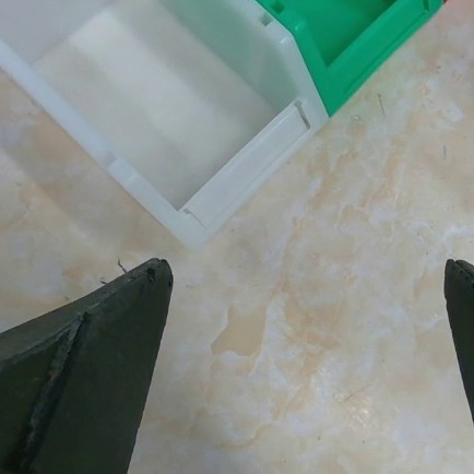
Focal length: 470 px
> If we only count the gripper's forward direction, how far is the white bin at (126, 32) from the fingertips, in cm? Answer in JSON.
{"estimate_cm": 22.1}
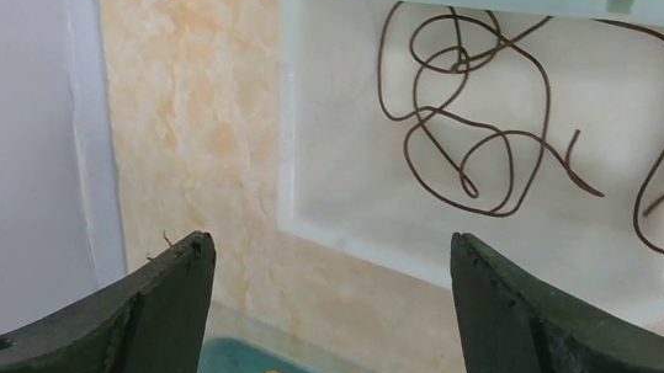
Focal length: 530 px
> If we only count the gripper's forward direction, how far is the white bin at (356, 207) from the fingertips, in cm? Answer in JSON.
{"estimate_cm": 7.4}
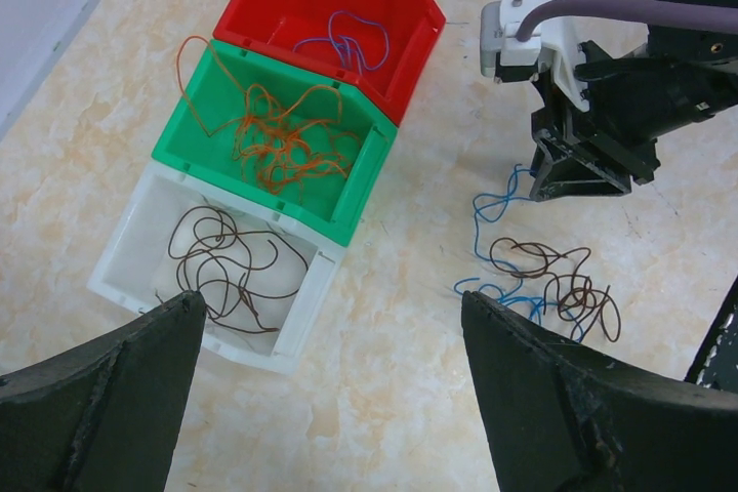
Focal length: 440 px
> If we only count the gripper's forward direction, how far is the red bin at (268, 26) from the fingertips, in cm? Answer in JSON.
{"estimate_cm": 38.4}
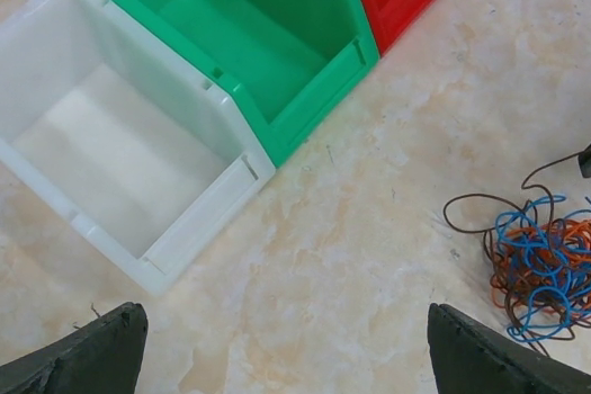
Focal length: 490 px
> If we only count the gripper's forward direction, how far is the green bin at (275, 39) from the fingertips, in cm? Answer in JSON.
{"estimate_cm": 30.8}
